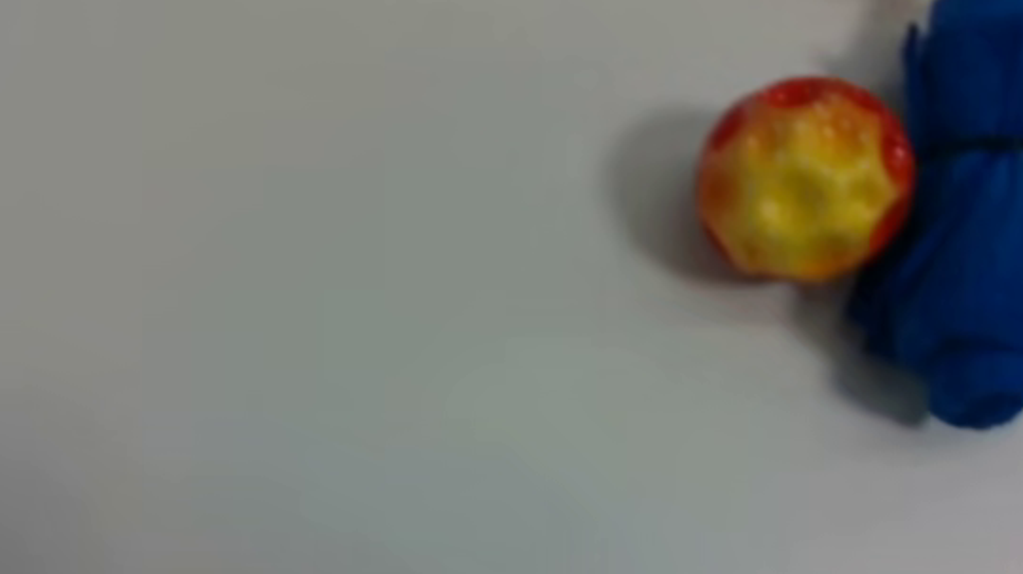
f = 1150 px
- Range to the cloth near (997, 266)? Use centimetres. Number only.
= 36.5
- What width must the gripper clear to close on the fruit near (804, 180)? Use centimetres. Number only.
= 6.7
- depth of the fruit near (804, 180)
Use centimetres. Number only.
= 35.8
